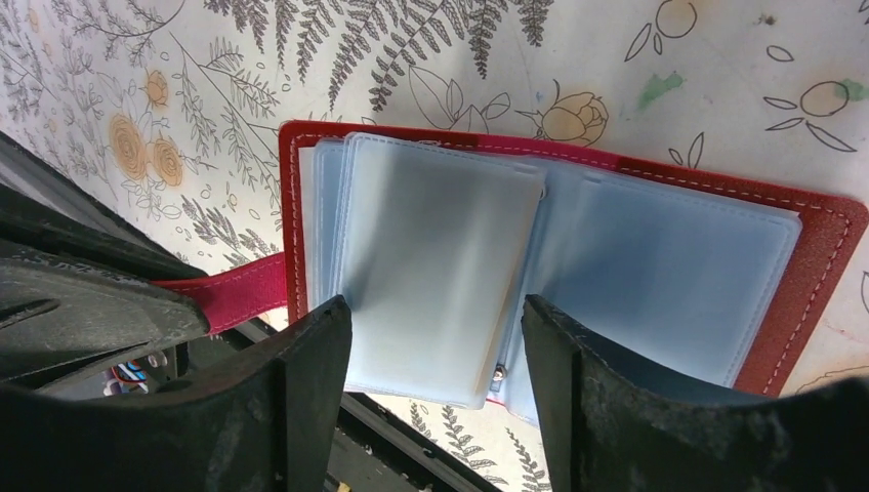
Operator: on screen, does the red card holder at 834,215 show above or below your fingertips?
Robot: above
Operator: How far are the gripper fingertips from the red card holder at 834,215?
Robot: 10.9 centimeters
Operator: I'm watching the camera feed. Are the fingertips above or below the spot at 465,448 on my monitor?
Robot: above
